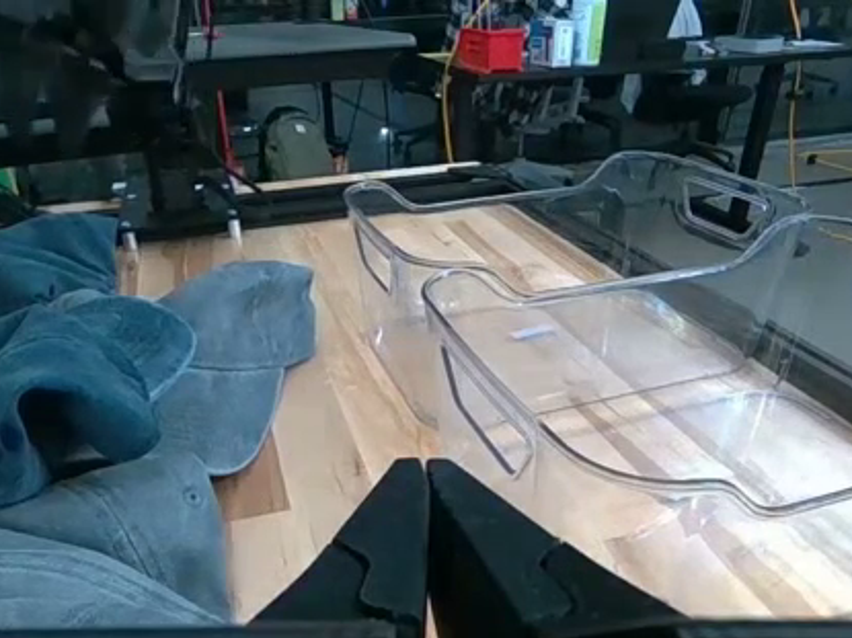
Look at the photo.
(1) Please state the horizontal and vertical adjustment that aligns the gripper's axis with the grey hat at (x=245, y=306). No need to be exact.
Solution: 9 cm left, 5 cm down
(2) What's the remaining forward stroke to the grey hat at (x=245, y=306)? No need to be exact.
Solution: 31 cm
